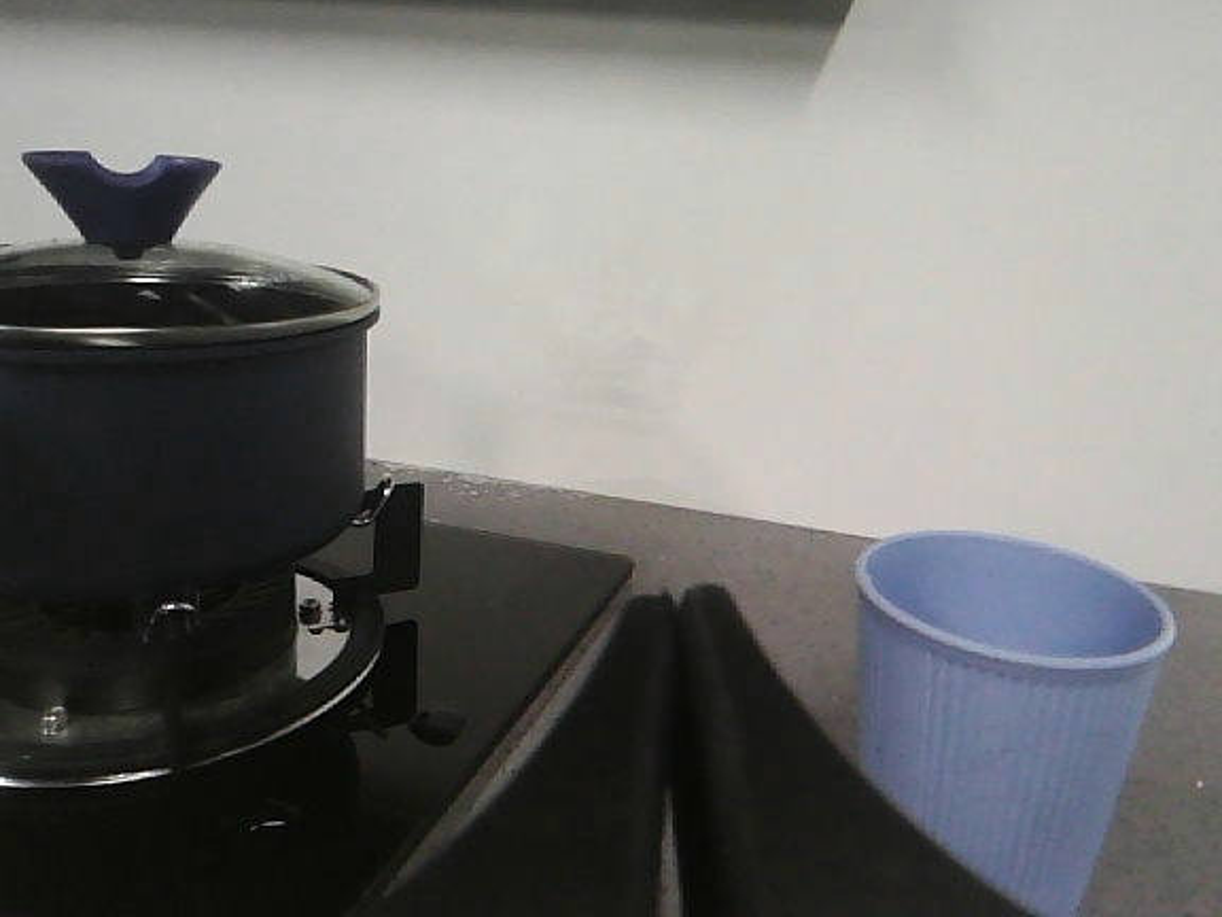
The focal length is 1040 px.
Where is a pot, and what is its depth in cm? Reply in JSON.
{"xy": [181, 385], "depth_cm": 31.0}
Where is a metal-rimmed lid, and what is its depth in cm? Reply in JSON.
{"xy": [124, 289], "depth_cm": 37.3}
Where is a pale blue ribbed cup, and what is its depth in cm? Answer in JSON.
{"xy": [1030, 620], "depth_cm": 31.5}
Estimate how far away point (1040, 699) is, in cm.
24.4
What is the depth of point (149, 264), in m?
0.38
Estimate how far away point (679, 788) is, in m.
0.09
